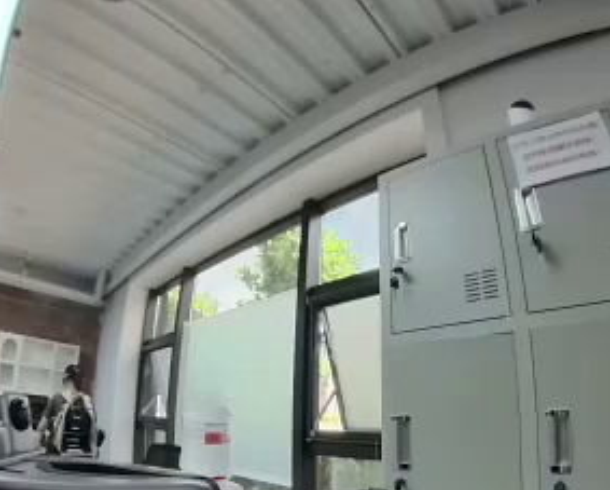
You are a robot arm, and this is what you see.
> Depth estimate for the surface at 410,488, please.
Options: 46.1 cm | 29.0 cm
46.1 cm
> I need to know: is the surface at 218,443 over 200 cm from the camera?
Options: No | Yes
No
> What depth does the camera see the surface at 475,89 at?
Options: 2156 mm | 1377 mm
1377 mm
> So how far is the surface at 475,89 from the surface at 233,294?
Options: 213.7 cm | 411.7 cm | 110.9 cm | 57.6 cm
213.7 cm
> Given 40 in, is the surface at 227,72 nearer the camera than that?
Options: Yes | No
No
